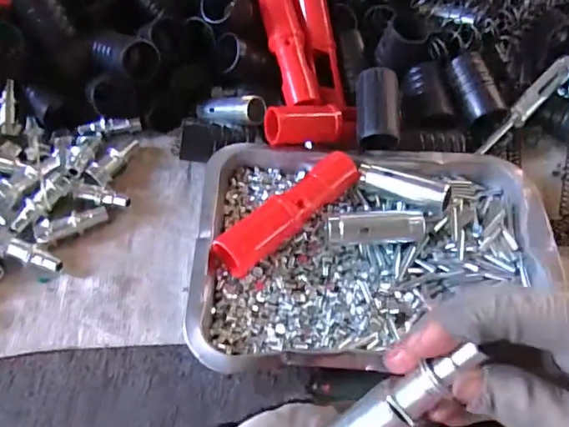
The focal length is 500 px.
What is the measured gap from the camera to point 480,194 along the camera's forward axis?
16.10 inches

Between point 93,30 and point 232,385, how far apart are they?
0.33m

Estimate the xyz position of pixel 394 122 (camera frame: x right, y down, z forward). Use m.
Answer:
(0.086, -0.072, 0.394)

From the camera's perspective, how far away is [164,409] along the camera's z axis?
0.32 meters

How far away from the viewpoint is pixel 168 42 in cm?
43.9

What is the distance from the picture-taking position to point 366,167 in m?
0.39

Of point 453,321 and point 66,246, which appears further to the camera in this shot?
point 66,246

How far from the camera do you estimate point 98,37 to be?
0.44 meters

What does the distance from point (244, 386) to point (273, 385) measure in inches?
0.78

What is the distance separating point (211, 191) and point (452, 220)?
0.18 meters

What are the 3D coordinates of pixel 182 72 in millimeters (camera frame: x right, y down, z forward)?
(-91, -126, 448)

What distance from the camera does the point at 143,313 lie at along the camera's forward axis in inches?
13.99

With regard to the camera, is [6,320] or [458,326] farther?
[6,320]

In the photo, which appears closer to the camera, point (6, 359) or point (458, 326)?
point (458, 326)

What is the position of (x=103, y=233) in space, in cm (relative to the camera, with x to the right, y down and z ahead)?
(-14.3, 1.5, 39.6)

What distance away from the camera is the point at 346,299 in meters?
0.35

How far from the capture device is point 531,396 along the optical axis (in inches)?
7.33

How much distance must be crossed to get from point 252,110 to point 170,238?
0.12 m

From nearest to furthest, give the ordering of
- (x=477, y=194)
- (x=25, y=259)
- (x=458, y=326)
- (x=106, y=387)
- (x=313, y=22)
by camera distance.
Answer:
(x=458, y=326) → (x=106, y=387) → (x=25, y=259) → (x=477, y=194) → (x=313, y=22)

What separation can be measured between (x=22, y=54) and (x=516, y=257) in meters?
0.44

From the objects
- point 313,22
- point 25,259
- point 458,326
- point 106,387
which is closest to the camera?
point 458,326

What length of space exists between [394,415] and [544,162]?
334mm

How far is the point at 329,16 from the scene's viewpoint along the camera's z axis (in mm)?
457
